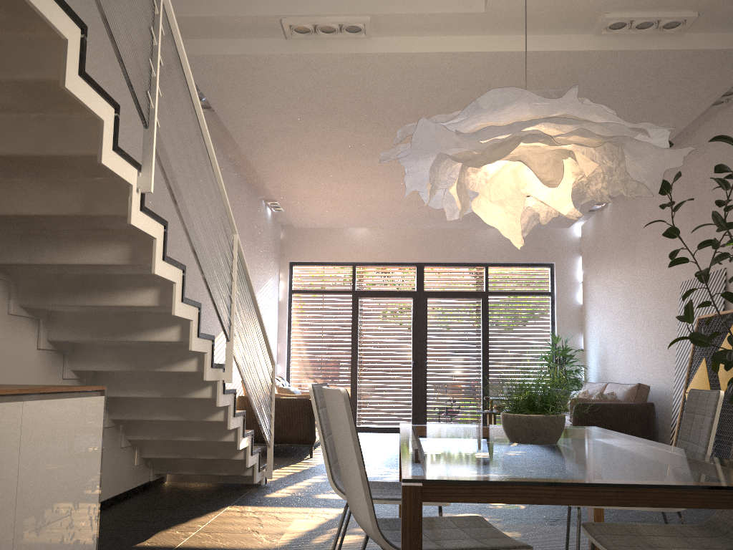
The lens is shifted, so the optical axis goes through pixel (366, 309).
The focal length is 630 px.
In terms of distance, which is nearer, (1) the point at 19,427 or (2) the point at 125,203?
(1) the point at 19,427

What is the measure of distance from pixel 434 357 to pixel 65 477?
846cm

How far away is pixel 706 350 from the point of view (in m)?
6.08

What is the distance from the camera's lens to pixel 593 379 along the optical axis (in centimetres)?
1000

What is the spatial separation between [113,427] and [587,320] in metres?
7.98

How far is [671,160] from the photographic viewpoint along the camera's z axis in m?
2.30

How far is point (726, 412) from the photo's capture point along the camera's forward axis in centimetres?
545

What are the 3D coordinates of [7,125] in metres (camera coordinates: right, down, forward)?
(-1.44, -0.74, 2.55)

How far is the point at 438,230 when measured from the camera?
1089cm

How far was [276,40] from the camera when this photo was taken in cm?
491

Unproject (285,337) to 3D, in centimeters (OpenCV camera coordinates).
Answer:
(-138, 47, 1083)

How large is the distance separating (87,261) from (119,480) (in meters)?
2.25

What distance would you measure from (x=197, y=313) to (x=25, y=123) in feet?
4.61

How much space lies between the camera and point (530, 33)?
4791 mm

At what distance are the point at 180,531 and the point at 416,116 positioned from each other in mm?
4189

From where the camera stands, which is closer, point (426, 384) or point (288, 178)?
point (288, 178)

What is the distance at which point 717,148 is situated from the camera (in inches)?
243

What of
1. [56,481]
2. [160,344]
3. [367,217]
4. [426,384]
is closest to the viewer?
[56,481]

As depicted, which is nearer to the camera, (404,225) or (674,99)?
(674,99)

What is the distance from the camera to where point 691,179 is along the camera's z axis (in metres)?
6.72

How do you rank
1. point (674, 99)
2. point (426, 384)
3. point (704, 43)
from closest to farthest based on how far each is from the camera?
1. point (704, 43)
2. point (674, 99)
3. point (426, 384)

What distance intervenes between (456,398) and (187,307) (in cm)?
786

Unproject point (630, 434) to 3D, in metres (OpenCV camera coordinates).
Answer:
(2.97, 1.40, 7.12)
